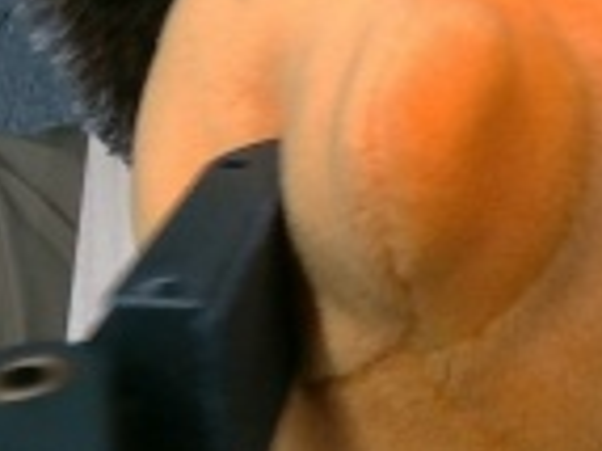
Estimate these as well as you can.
Find the depth of the spot at pixel (141, 444). Use mm. Answer in JSON.
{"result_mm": 73}
What's the distance to the spot at pixel (490, 86) from the camera position (mm)? Answer in JSON.
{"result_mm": 73}
Give me the direct distance from the spot at pixel (578, 432) to the spot at pixel (141, 444). Use mm. Answer in JSON.
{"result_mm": 37}
Depth to the spot at pixel (452, 162), please. Use mm. Answer in JSON.
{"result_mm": 73}
Camera distance of the spot at pixel (532, 381) (mm)? Answer in JSON.
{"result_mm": 80}
